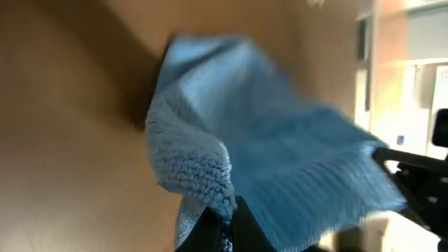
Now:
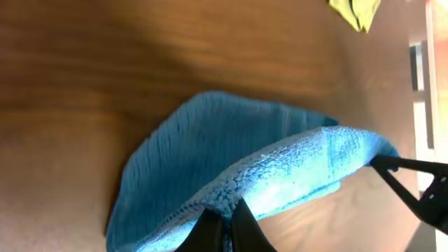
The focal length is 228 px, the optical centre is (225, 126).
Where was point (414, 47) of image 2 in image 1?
[362, 19]
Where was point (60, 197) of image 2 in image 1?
[79, 134]
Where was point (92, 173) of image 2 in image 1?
[101, 117]
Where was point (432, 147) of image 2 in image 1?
[368, 109]
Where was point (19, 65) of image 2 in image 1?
[36, 21]
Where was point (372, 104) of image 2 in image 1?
[324, 69]
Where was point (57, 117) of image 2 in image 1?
[71, 69]
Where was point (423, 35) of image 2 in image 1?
[371, 8]
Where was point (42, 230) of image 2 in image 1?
[68, 159]
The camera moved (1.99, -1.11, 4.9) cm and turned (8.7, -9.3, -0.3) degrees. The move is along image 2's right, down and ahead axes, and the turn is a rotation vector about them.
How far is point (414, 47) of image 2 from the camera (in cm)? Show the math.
Same point in image 1: (362, 19)
Lens distortion: small
Corrected for the turn = (362, 19) rotated by (-8.7, 9.3, 0.3) degrees = (408, 50)
Shift in x = 408 - 414 = -6 px, too small to triangulate
Estimated depth: about 74.6 cm
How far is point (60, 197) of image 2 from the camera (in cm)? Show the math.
Same point in image 1: (79, 134)
Lens distortion: small
Corrected for the turn = (79, 134) rotated by (-8.7, 9.3, 0.3) degrees = (125, 166)
Shift in x = 125 - 60 = 65 px
Pixels from centre = 125 - 225 = -100 px
Depth = (focal length * move right - pixels from centre * move ahead) / shift = (228 * 1.99 - (-100) * 4.9) / 65 = (453.72 - (-490)) / 65 = 943.72 / 65 = 14.5 cm
